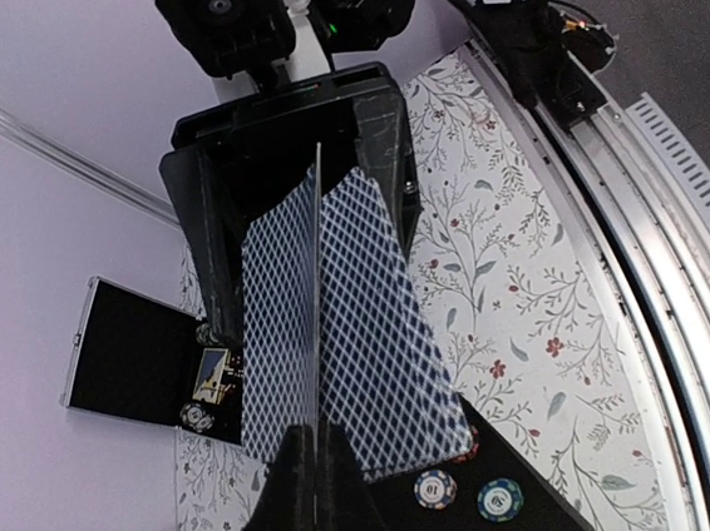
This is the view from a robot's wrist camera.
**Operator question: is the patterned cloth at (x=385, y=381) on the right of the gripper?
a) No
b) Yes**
b)

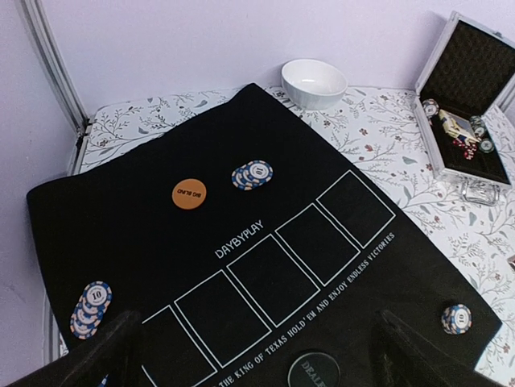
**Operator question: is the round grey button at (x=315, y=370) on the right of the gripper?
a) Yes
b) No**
a)

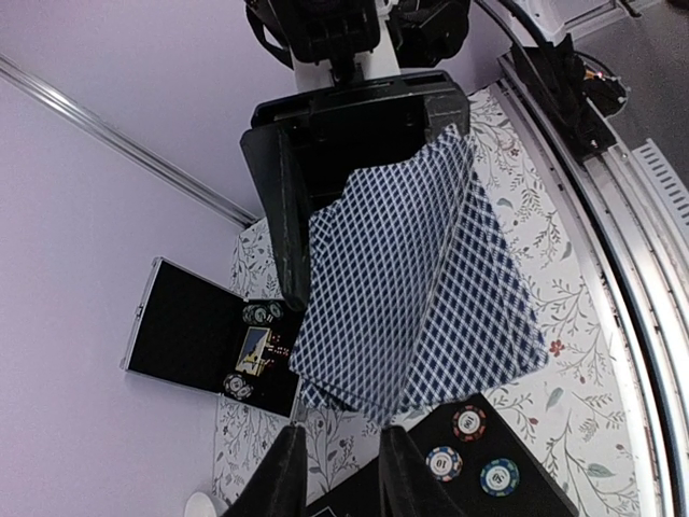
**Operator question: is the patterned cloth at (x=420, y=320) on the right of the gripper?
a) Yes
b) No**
a)

